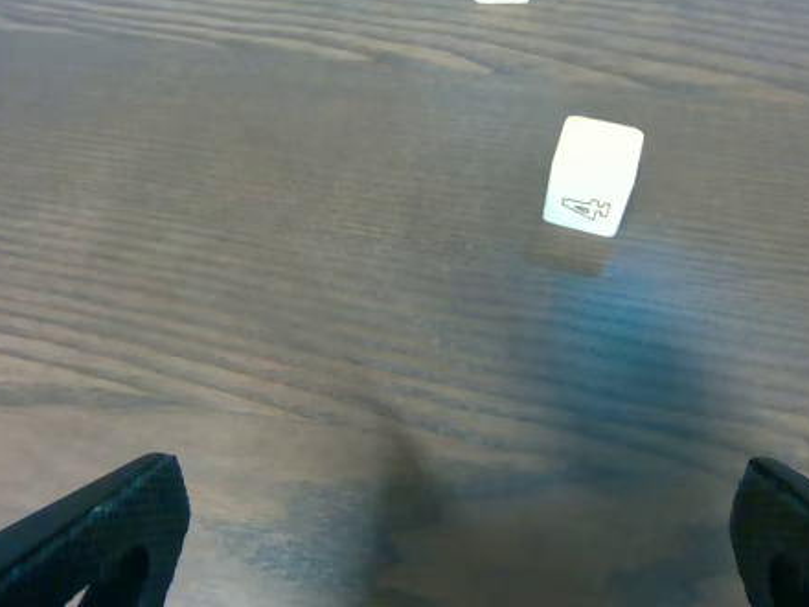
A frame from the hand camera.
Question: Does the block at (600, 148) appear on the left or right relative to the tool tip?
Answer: Relative to the end effector, the block at (600, 148) falls on the right.

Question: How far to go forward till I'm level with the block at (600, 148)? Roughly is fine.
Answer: The remaining forward travel before the fingers are even with the block at (600, 148) is 6 inches.

